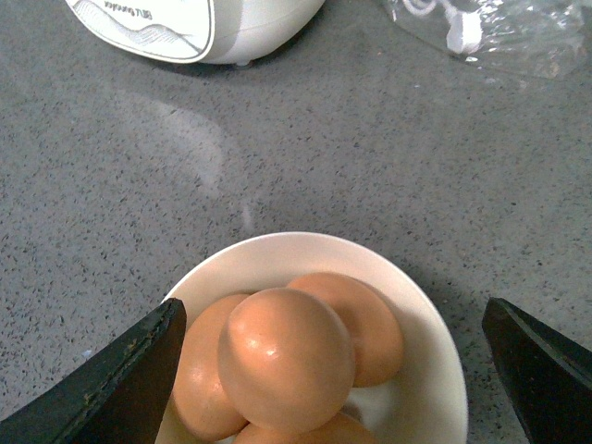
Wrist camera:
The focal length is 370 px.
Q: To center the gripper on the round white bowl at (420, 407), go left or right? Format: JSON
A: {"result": "right"}
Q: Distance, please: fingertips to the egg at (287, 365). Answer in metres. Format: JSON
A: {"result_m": 0.018}
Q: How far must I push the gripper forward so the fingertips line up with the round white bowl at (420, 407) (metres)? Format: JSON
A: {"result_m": 0.011}
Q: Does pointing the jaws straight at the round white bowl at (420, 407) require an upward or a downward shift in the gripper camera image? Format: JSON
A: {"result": "down"}
